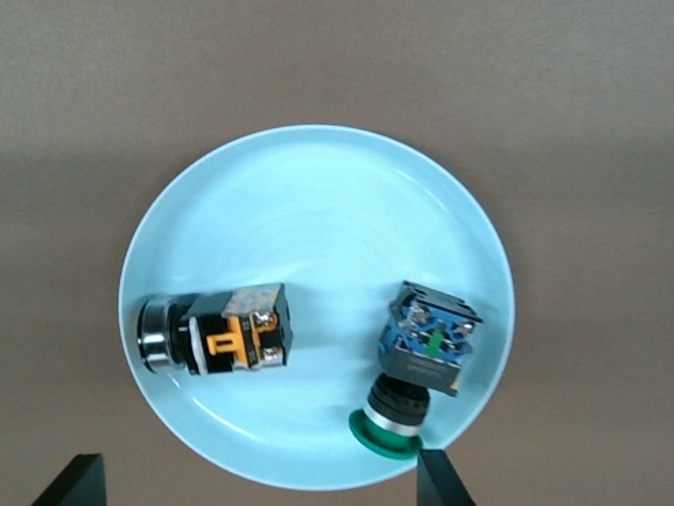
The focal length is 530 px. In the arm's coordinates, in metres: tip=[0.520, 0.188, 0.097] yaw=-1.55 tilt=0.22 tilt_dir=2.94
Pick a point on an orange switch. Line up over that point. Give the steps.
Orange switch: at (223, 333)
Where the gripper would land: (282, 350)
Offset right in the image ≈ -0.026 m
Offset up in the image ≈ 0.009 m
Image right, in the arm's axes = (cos(yaw), sin(yaw)) = (cos(-1.55), sin(-1.55)) = (0.021, -1.000)
Image up, in the arm's axes = (-sin(yaw), cos(yaw)) = (1.000, 0.021)
Move = offset right * image right + offset up * image up = -0.026 * (0.021, -1.000) + 0.009 * (1.000, 0.021) = (0.008, 0.026) m
New position = tip + move = (0.520, 0.188) + (0.008, 0.026) = (0.528, 0.214) m
Distance to move = sqrt(0.008^2 + 0.026^2) = 0.027 m
Lined up before the move (within 0.02 m)? 0.027 >= 0.02, so no
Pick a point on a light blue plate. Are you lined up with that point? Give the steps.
Light blue plate: at (307, 207)
Where the gripper would land: (282, 350)
Offset right in the image ≈ 0.011 m
Offset up in the image ≈ 0.057 m
Image right, in the arm's axes = (cos(yaw), sin(yaw)) = (cos(-1.55), sin(-1.55)) = (0.021, -1.000)
Image up, in the arm's axes = (-sin(yaw), cos(yaw)) = (1.000, 0.021)
Move = offset right * image right + offset up * image up = 0.011 * (0.021, -1.000) + 0.057 * (1.000, 0.021) = (0.057, -0.010) m
New position = tip + move = (0.520, 0.188) + (0.057, -0.010) = (0.577, 0.178) m
Distance to move = sqrt(0.057^2 + (-0.010)^2) = 0.058 m
Lined up (within 0.02 m)? 0.058 >= 0.02, so no
